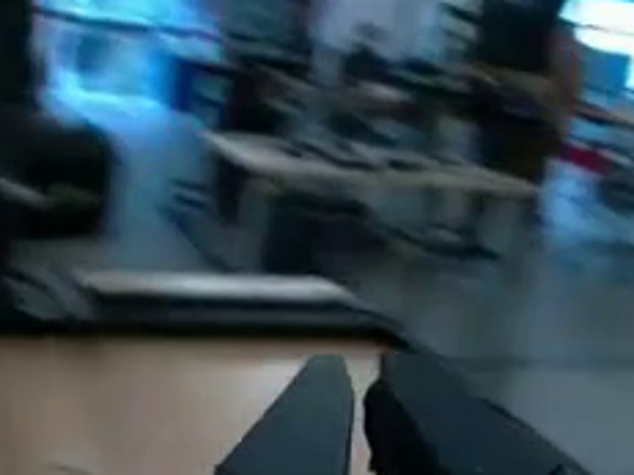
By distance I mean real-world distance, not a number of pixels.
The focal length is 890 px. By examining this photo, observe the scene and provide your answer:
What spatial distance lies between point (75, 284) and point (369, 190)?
2.377 metres

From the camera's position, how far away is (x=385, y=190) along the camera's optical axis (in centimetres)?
322.2

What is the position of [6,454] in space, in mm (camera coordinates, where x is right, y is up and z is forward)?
(-199, -139, 558)

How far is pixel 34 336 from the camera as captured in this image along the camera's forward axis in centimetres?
75.8

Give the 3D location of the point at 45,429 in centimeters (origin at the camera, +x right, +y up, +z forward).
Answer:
(-18.7, -13.2, 60.0)

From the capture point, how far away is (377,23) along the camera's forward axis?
5402 mm

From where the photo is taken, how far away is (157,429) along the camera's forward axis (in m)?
0.632

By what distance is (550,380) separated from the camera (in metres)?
3.579

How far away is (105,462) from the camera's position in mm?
573

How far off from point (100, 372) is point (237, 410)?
0.119m

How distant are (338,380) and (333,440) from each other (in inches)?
0.72

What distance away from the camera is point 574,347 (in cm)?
387.1

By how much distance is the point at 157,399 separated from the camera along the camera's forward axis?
68.4 cm

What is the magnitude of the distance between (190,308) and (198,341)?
1.63 inches

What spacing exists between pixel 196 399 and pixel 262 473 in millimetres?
641

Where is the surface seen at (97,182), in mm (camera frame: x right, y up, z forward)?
(-101, 25, 401)

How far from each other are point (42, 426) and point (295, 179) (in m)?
2.464

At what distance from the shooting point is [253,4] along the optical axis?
527.1 cm
